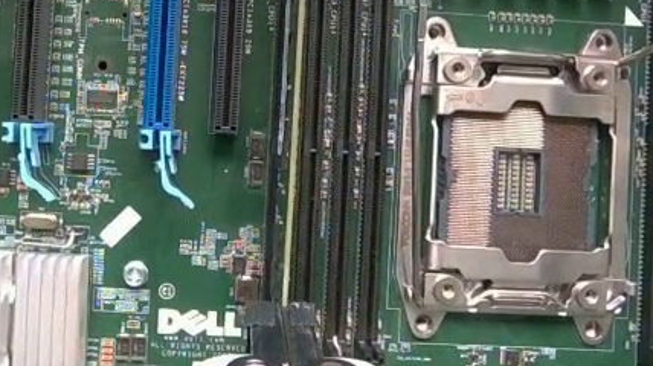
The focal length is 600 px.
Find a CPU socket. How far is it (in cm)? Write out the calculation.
Location: (517, 136)
Opposite edges: (513, 313), (523, 53)
Apparent span = sqrt((523 - 513)^2 + (313 - 53)^2) = 260 px
Real span ≈ 8.3 cm
Depth = focal length * real span / apparent span = 600 * 8.3 / 260 = 19.2 cm
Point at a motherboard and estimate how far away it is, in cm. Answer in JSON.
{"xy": [279, 26], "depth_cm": 19.2}
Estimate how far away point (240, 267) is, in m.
0.19
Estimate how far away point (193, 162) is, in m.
0.19
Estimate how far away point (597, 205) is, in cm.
19.4
